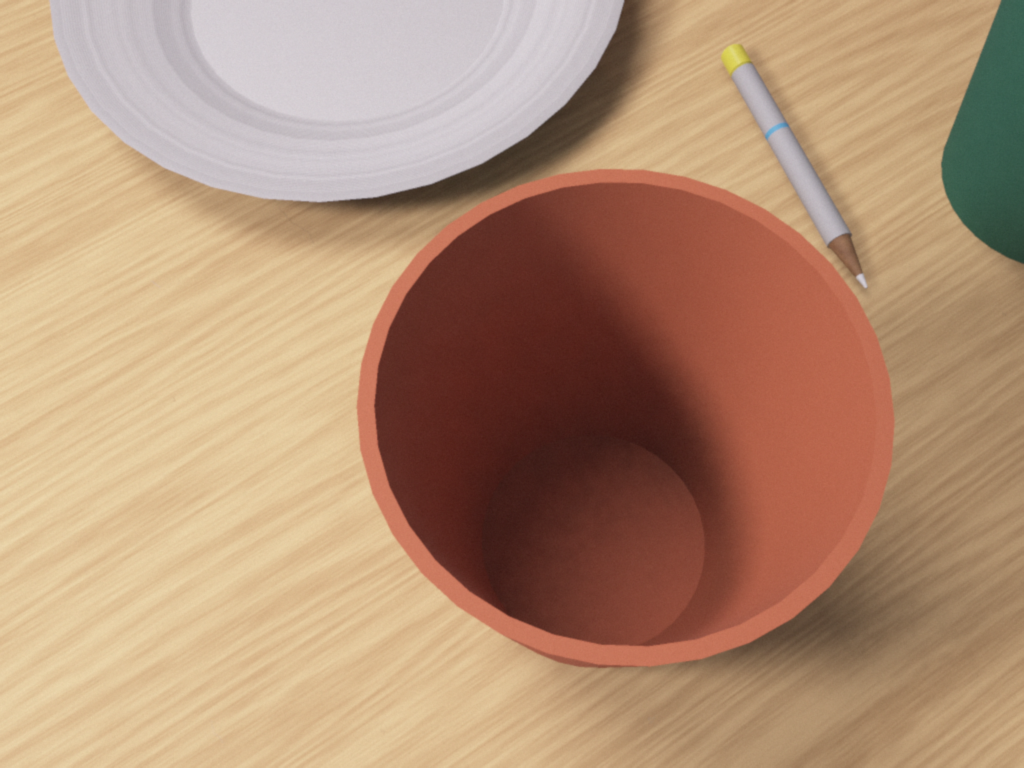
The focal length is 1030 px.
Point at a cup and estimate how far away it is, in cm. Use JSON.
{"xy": [625, 418], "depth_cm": 26.9}
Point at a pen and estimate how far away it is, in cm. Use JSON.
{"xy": [792, 158], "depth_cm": 30.9}
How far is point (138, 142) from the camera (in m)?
0.30
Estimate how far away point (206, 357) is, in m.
0.29
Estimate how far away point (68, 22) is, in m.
0.32
